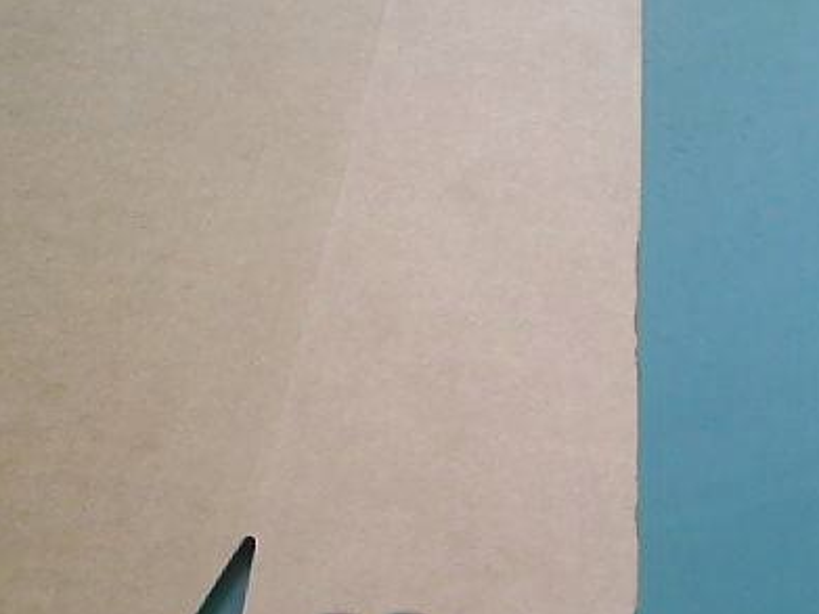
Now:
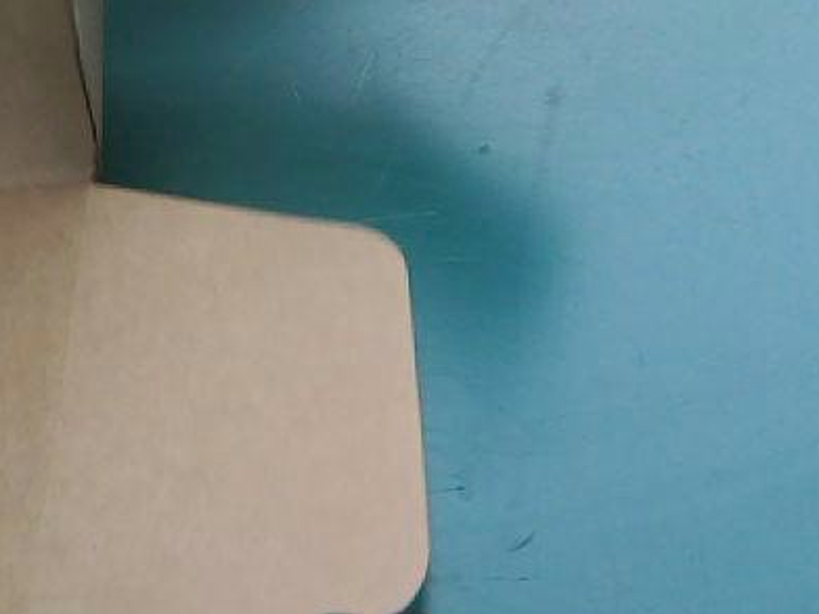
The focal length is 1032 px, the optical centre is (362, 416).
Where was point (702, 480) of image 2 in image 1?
[696, 494]
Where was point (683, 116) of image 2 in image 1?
[690, 130]
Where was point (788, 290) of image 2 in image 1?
[787, 308]
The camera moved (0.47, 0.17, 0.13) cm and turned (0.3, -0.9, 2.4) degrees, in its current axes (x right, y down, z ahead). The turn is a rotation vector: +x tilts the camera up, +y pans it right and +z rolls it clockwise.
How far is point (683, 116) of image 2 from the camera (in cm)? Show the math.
Match in image 1: (690, 130)
Lens distortion: small
Corrected for the turn = (690, 130) rotated by (-0.3, 0.9, -2.4) degrees = (695, 121)
Shift in x = 695 − 683 = 12 px
Pixels from centre = 695 − 362 = 333 px
Depth = (focal length × move right − pixels from centre × move ahead) / shift = (1032 × 0.47 − 333 × 0.13) / 12 = (485.04 − 43.29) / 12 = 441.75 / 12 = 36.8 cm
